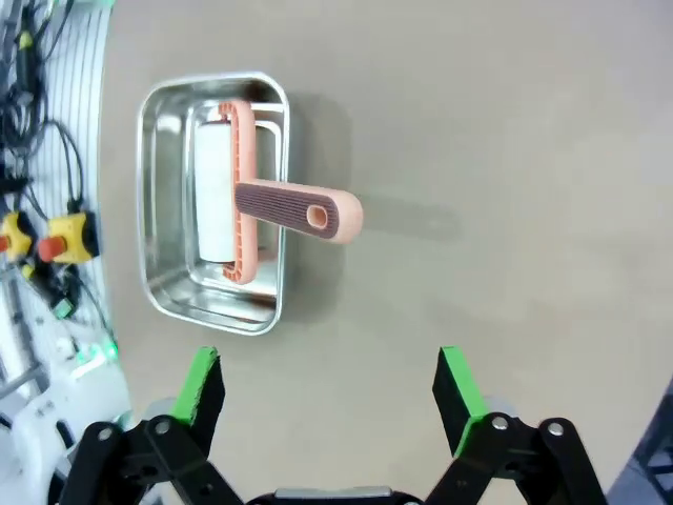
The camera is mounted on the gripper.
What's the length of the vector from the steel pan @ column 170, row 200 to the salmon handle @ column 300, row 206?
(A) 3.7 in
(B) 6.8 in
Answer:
B
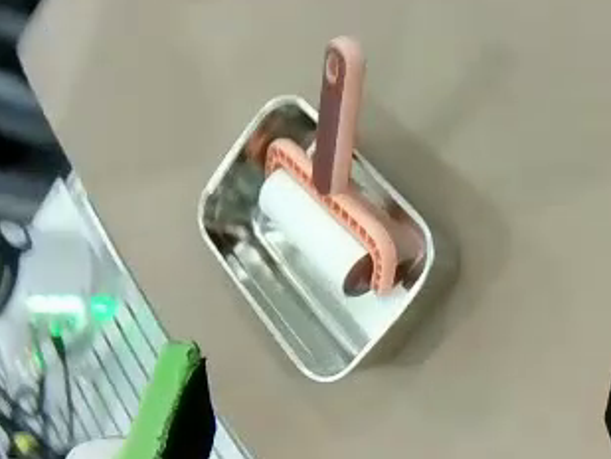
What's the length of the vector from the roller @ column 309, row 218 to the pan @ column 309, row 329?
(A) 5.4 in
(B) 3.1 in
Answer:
B
